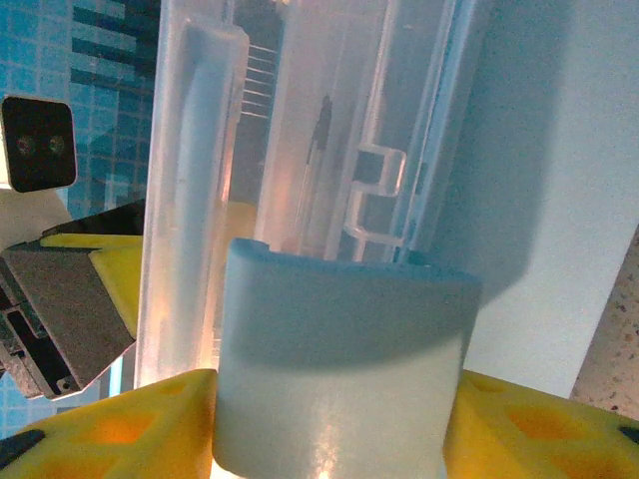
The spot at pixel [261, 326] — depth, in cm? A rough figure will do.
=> Approximately 7 centimeters
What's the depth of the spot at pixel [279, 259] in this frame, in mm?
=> Approximately 69 millimeters
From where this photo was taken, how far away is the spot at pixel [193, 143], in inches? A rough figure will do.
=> Approximately 4 inches
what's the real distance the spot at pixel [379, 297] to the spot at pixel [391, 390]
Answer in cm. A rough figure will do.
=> Approximately 2 centimeters
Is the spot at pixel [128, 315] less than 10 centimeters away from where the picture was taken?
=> No
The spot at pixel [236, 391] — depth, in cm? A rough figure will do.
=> Approximately 7 centimeters
